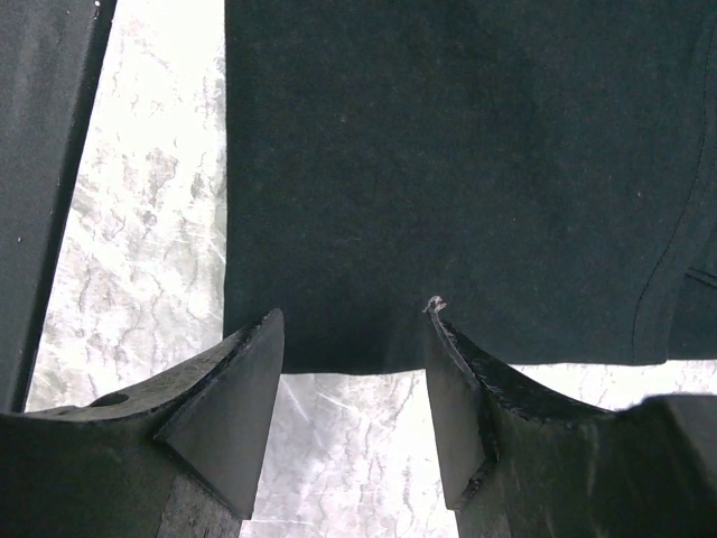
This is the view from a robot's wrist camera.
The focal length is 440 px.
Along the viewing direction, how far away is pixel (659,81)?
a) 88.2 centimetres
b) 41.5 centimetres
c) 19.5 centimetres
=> c
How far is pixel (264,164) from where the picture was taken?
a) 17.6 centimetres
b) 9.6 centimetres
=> a
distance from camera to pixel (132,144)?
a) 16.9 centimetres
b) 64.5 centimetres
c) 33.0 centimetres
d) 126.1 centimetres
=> a
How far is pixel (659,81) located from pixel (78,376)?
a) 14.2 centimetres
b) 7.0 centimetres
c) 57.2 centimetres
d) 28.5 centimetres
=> d
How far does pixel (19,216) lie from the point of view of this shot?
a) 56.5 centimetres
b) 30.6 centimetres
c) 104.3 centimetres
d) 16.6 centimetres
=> d
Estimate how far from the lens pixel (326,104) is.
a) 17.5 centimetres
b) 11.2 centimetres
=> a
